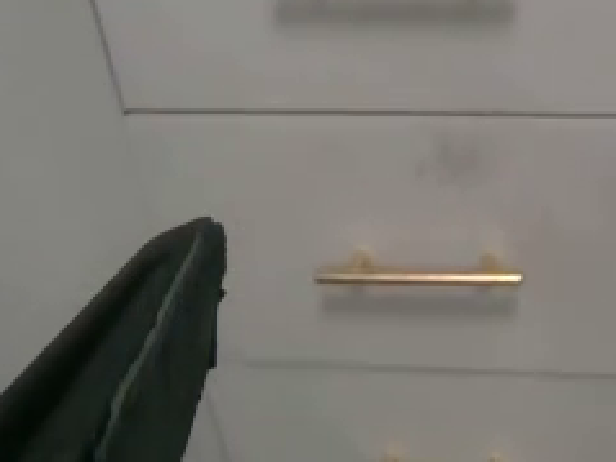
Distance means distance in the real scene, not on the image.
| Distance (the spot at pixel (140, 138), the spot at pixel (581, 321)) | 0.371 meters |
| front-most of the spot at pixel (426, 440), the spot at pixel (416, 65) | The spot at pixel (416, 65) |
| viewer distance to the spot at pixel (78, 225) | 0.720 meters |
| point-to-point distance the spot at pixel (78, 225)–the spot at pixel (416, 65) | 0.308 meters |
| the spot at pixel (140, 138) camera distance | 0.657 meters |
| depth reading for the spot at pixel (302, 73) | 0.600 meters |
